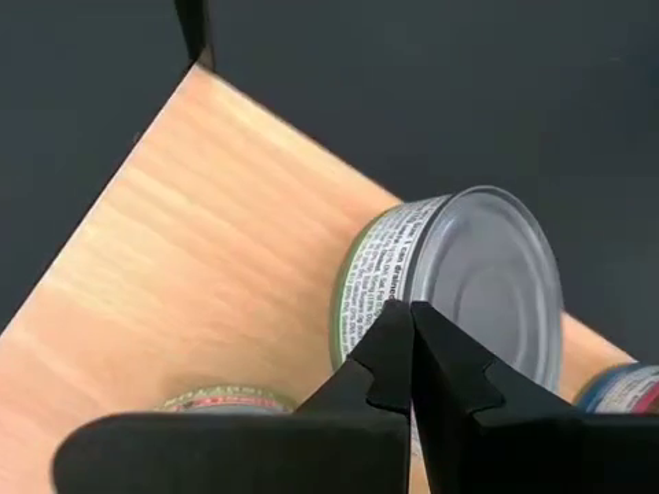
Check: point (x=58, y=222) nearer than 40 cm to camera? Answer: yep
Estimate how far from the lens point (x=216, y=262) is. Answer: approximately 16.7 cm
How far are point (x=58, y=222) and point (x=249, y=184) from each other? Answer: approximately 9.3 cm
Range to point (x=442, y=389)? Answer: approximately 6.9 cm
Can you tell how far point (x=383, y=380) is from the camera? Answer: approximately 6.7 cm
